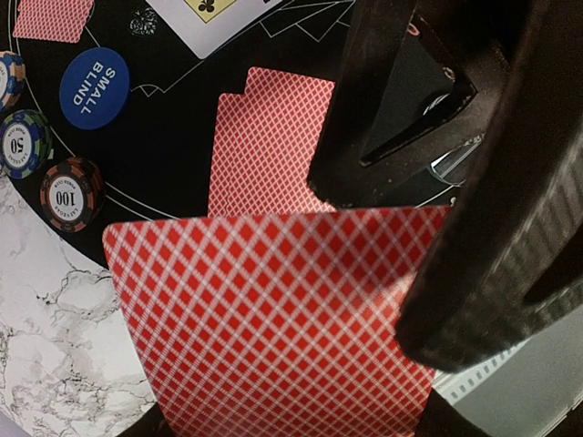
camera range to the spot at [329, 59] (mm): 153
farther one between the spot at [218, 11] and the spot at [101, 379]: spot at [101, 379]
the spot at [218, 55] range from camera (mm): 145
Euclidean distance the spot at [329, 59] to the spot at [101, 379] (mm): 293
3D dist the spot at [218, 55] to the spot at [218, 11] (mm): 27
